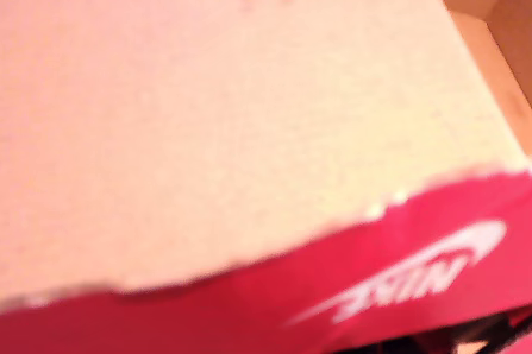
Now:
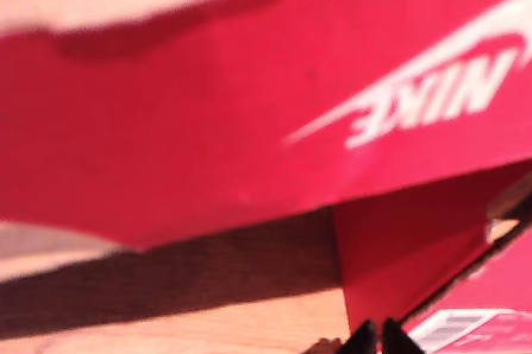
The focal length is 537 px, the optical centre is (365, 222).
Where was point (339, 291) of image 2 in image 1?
out of view
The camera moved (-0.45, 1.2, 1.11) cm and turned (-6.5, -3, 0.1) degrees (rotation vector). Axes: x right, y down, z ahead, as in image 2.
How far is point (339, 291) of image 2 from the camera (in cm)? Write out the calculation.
In image 1: out of view, so can't triangulate
Estimated depth ≈ 18.3 cm
